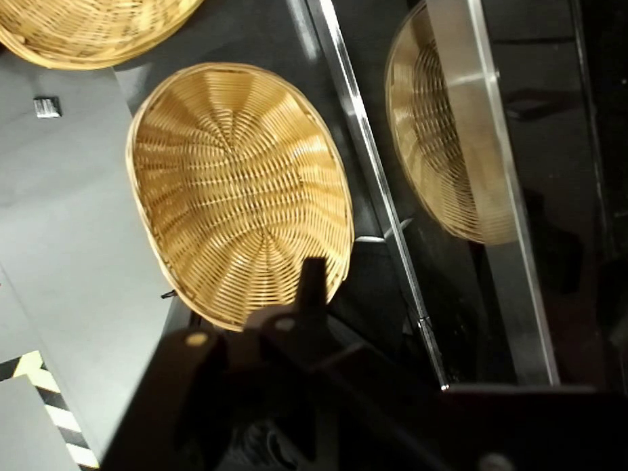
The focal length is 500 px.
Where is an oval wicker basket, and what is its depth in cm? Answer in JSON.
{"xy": [245, 187], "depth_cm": 44.7}
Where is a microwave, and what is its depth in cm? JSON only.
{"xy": [509, 308], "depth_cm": 18.6}
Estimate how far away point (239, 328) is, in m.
0.43
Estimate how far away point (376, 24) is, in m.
0.38
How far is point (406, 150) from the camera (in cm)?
40.7
